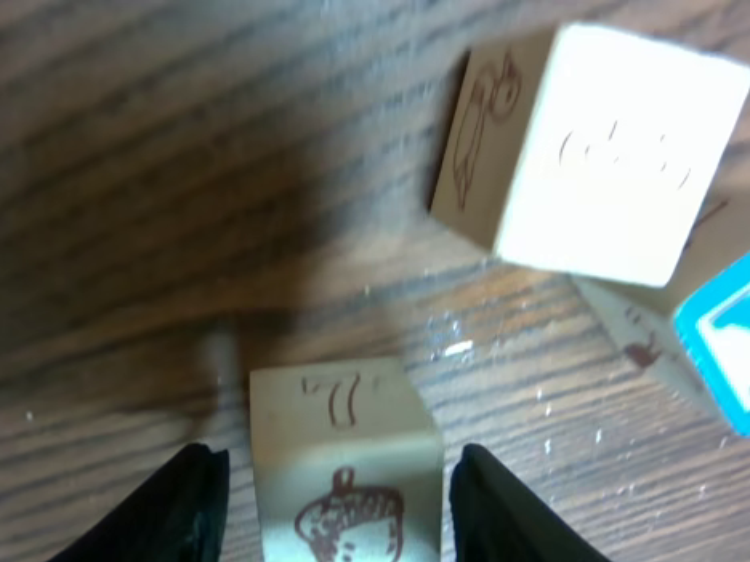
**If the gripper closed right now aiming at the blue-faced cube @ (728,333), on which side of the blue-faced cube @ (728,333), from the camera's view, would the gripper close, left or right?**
left

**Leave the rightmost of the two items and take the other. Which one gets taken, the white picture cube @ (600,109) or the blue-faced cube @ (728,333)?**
the white picture cube

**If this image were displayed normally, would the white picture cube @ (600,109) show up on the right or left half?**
right

